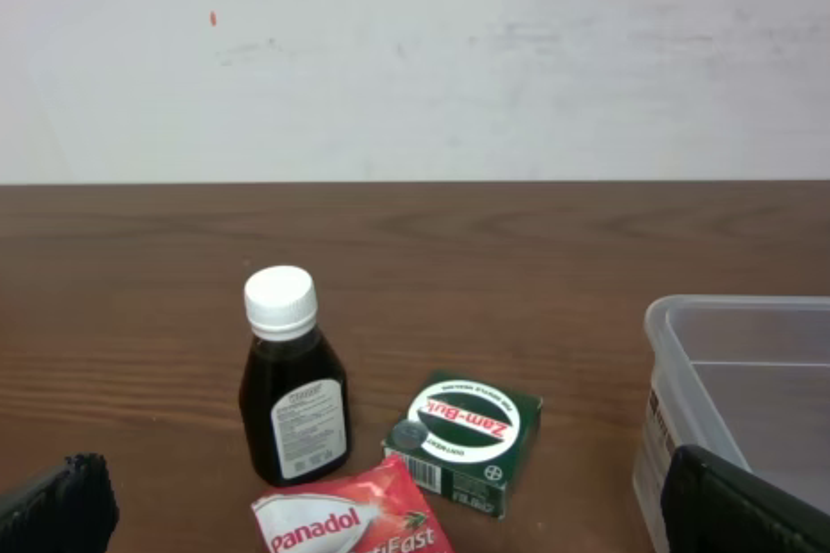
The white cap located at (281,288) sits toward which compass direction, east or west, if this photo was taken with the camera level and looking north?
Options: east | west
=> west
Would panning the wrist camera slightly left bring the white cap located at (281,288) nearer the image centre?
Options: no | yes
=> yes
